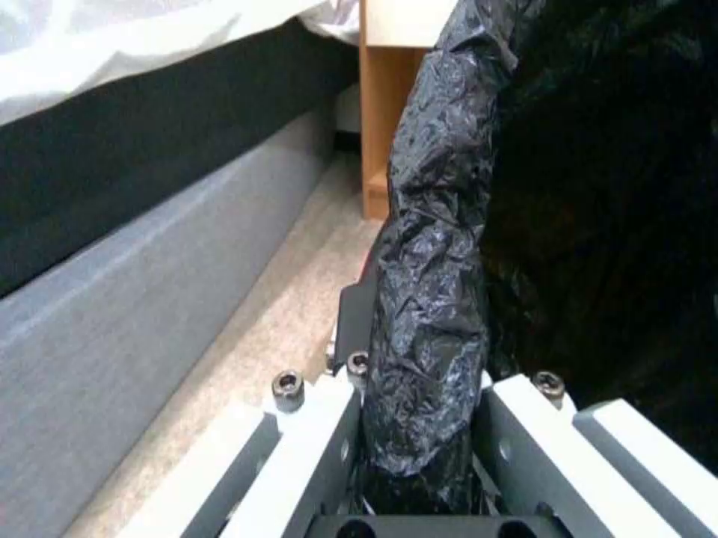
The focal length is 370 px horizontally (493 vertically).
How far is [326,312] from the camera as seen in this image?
59.9 cm

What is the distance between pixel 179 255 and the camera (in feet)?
1.531

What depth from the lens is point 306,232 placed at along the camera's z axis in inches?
30.84

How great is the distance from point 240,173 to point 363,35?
302 mm

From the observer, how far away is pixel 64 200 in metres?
0.344

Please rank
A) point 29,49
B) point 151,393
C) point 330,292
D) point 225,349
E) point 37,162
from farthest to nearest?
point 330,292
point 225,349
point 151,393
point 37,162
point 29,49

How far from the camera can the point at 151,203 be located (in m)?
0.436

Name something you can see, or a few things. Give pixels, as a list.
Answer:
- black bag liner (434, 284)

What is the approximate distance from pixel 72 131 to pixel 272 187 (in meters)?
0.363

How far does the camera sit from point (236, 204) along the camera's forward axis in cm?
57.1

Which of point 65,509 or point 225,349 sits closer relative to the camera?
point 65,509

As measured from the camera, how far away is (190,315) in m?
0.498

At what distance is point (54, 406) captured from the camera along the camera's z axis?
0.341 metres

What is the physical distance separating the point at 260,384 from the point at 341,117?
2.486 feet

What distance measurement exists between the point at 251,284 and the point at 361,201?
1.112 ft

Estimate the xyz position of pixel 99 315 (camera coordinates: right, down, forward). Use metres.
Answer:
(-0.268, 0.035, 0.372)

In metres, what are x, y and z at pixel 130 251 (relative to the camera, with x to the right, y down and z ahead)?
(-0.252, -0.016, 0.400)

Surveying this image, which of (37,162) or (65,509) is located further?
(65,509)
